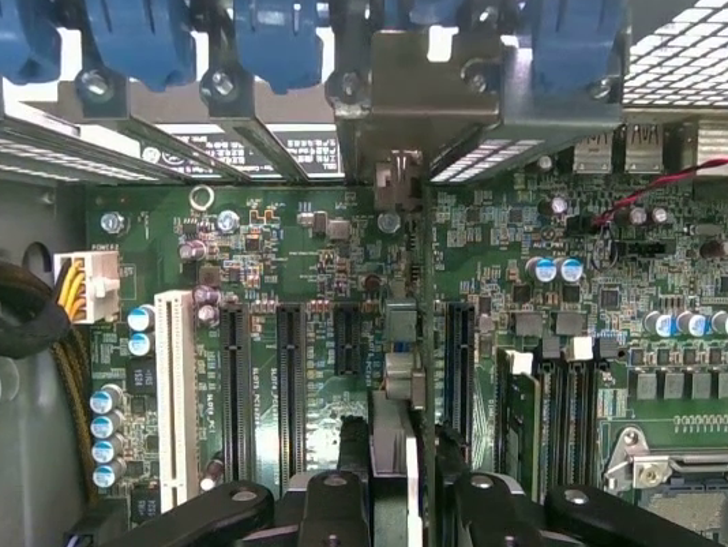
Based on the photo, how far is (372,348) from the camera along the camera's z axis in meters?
0.199

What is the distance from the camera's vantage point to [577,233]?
0.197 m

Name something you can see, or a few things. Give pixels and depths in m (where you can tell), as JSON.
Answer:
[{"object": "green motherboard", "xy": [321, 268], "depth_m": 0.197}, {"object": "CPU socket", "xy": [701, 472], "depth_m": 0.203}, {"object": "gpu", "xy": [401, 381]}]

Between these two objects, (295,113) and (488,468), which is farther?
(488,468)

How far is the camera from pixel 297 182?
0.635 feet

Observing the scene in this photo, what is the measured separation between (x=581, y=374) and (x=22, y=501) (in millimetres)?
194

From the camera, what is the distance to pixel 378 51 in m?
0.085

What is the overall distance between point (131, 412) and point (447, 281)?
0.414 ft

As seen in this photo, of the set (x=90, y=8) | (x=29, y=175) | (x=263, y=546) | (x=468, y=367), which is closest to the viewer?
(x=90, y=8)

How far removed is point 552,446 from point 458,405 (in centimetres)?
4.1

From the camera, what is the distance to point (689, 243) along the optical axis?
0.199m

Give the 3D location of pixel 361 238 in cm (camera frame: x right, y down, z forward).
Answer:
(-0.1, -1.3, 19.7)

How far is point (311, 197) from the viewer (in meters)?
0.196

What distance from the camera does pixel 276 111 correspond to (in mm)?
94

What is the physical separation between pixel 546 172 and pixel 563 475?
114 millimetres

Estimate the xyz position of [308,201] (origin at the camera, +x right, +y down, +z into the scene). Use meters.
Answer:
(-0.020, -0.026, 0.196)

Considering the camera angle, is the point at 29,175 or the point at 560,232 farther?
the point at 560,232

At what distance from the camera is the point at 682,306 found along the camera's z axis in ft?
0.655
